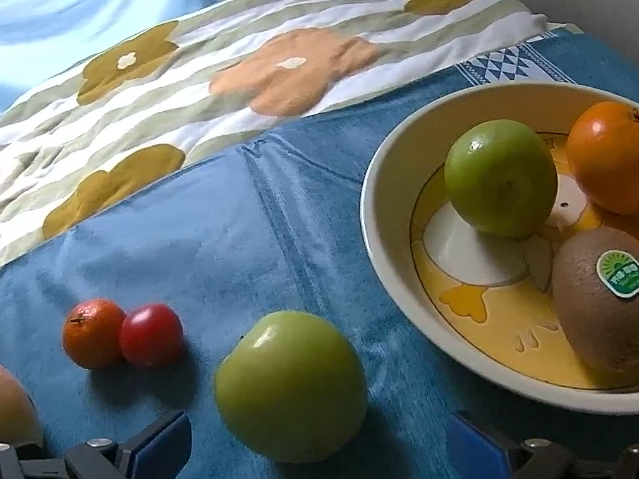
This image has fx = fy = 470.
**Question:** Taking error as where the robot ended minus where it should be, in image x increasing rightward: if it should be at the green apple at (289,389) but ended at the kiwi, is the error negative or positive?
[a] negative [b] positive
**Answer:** b

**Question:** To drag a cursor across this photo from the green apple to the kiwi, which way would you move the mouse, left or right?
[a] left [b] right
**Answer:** b

